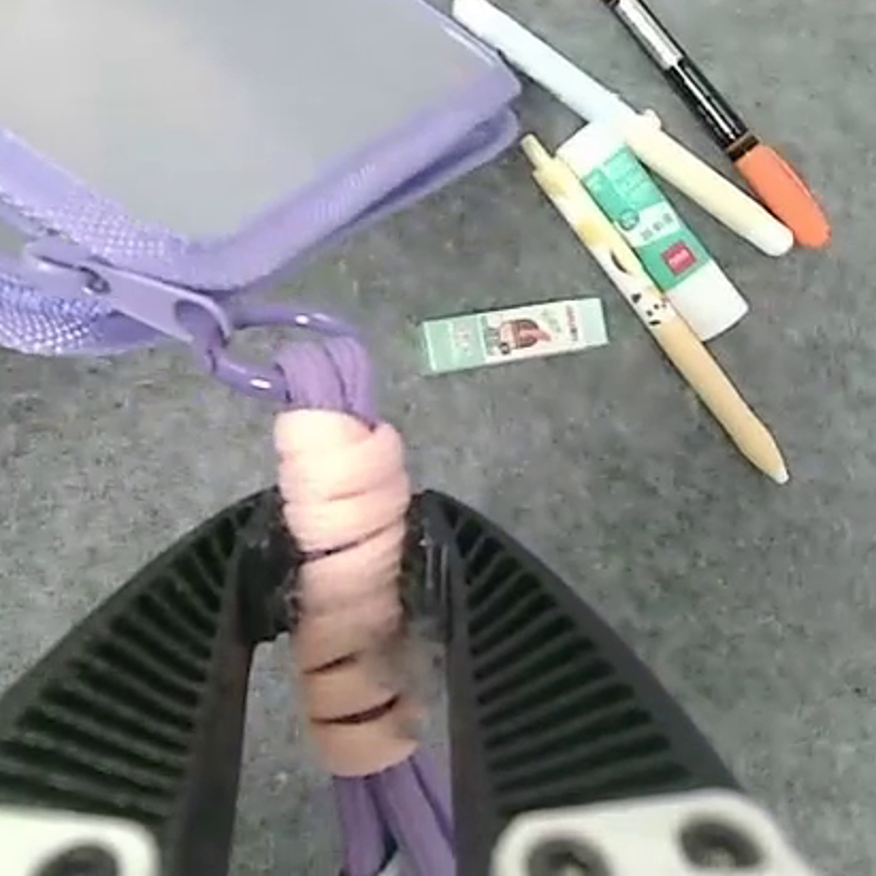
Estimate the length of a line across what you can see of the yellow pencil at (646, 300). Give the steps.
Actual span ≈ 14.0 cm
Edges: (525, 140), (784, 481)
Span in the image = √((784 − 525)² + (481 − 140)²) = 428 px
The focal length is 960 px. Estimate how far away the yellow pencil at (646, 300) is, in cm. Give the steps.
Distance = focal length × actual span / span in the image = 960 × 14.0 / 428 = 31.4 cm
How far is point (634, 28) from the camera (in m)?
0.33
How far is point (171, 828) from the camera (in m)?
0.08
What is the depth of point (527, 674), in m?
0.10
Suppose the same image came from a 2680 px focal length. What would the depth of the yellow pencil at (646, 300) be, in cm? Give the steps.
Distance = focal length × actual span / span in the image = 2680 × 14.0 / 428 = 87.7 cm
